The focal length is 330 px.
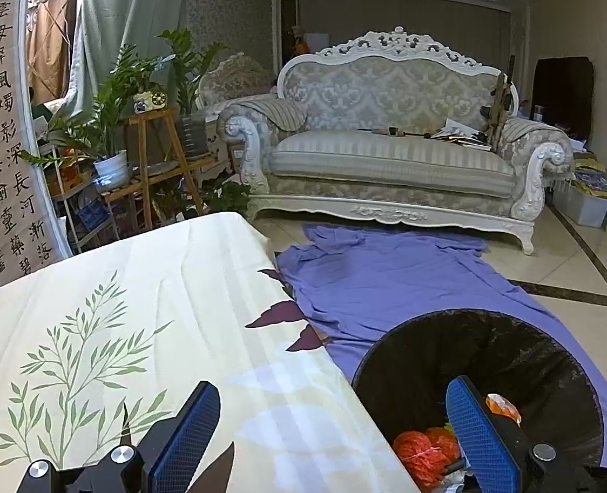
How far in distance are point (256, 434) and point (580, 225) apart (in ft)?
8.988

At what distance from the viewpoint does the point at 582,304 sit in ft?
3.659

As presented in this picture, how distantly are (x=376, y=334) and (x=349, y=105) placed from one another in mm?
1573

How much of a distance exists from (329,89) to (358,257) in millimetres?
1244

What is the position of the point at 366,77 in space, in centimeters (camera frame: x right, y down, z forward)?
(38.9, -113.9, 197.4)

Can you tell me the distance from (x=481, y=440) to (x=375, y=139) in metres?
1.679

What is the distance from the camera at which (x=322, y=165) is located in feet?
5.340

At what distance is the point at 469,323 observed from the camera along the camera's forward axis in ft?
1.164

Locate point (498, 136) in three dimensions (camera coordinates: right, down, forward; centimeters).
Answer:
(107.6, -67.0, 158.4)

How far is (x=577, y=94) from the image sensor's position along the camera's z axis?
2.113m

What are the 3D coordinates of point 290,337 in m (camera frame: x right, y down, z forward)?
(-0.010, 0.068, 0.243)

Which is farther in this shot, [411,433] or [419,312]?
[419,312]

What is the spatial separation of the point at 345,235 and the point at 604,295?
143.6cm

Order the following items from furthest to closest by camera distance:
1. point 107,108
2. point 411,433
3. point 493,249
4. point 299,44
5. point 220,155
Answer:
point 299,44 → point 220,155 → point 493,249 → point 107,108 → point 411,433

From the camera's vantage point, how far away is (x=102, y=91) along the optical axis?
1117 mm

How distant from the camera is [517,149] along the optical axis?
4.468 ft

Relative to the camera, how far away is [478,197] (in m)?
1.485

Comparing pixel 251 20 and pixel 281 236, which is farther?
pixel 251 20

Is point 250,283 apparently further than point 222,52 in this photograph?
No

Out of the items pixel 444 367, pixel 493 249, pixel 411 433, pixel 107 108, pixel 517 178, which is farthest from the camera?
pixel 493 249

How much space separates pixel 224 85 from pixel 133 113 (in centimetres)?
216.8

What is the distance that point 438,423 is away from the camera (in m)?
0.365

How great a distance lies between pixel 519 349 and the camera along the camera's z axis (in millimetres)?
326
